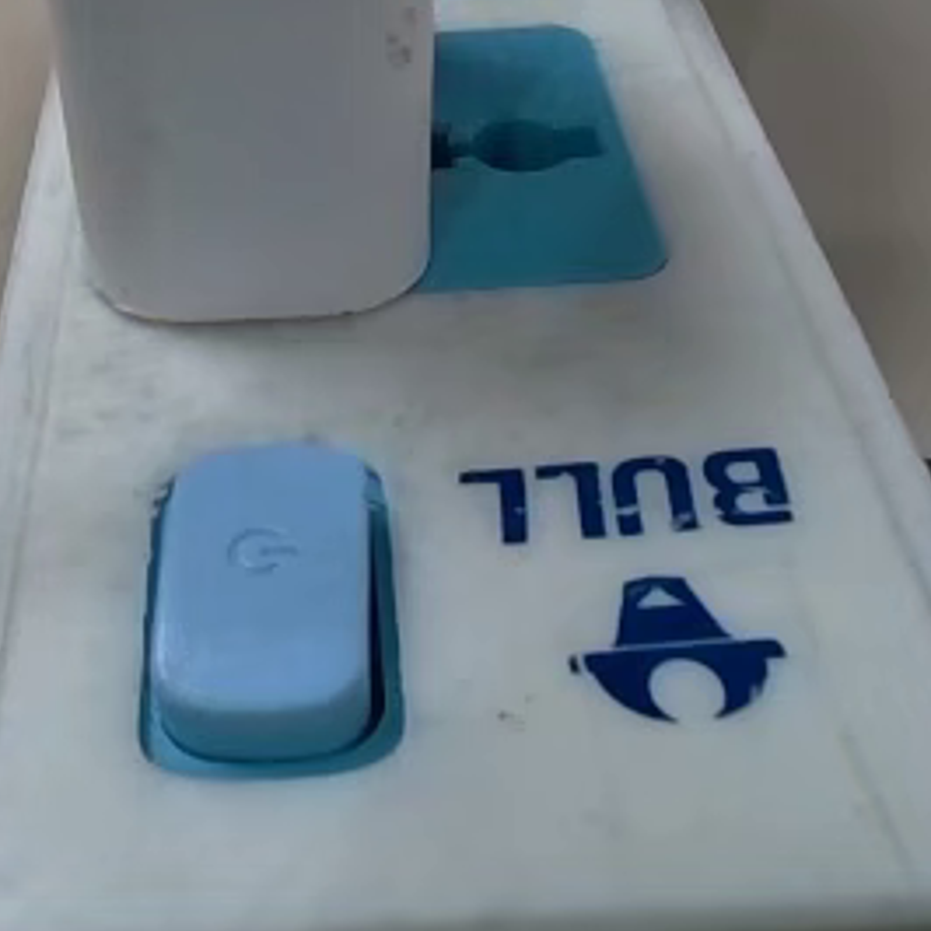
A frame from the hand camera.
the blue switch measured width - 11 mm.
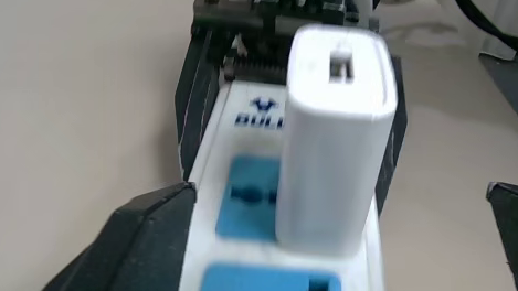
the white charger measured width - 23 mm.
